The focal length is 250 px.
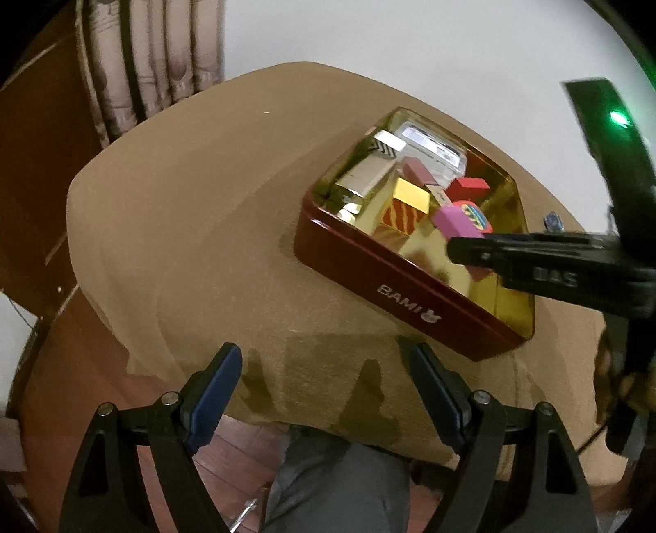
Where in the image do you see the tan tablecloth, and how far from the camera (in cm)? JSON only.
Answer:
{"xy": [185, 226], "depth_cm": 18.0}

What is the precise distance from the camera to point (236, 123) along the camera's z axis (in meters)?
0.259

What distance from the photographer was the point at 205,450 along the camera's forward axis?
598 millimetres

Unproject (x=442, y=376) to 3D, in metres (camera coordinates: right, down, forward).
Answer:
(0.042, 0.036, 0.083)

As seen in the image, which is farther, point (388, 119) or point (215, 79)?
point (215, 79)

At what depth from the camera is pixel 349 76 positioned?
43.7 centimetres

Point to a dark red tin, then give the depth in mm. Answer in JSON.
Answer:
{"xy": [410, 287], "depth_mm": 144}

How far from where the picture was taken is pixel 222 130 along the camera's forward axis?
247 millimetres

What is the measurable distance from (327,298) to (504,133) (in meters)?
0.576

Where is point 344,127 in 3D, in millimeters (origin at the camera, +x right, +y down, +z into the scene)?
(18, -206, 294)

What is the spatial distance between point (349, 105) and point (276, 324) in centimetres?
36.5

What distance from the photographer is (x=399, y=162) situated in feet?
0.774

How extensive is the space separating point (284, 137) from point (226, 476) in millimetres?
901

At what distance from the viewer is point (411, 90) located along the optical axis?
17.45 inches

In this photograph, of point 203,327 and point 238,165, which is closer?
point 203,327

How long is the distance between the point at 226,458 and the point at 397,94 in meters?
1.106

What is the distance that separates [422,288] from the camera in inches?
5.47

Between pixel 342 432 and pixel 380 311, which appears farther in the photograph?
pixel 380 311

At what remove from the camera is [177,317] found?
14.9 cm
